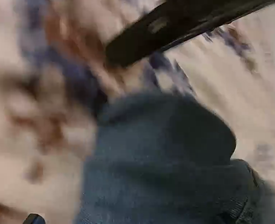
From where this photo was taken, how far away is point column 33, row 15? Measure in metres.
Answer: 0.148m
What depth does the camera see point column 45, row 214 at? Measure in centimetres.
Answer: 11.7cm
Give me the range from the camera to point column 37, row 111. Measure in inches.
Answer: 5.2in
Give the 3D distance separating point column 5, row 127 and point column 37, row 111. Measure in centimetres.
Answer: 2.4cm
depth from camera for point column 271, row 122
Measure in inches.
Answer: 18.7in
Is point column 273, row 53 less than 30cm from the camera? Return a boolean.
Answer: false
